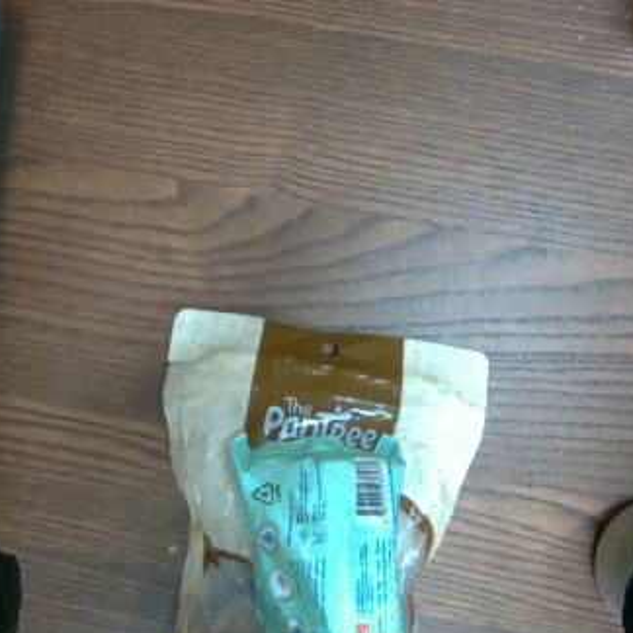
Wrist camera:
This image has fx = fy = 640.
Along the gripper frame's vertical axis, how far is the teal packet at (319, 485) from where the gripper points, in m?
down: 0.095
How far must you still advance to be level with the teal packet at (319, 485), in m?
0.144
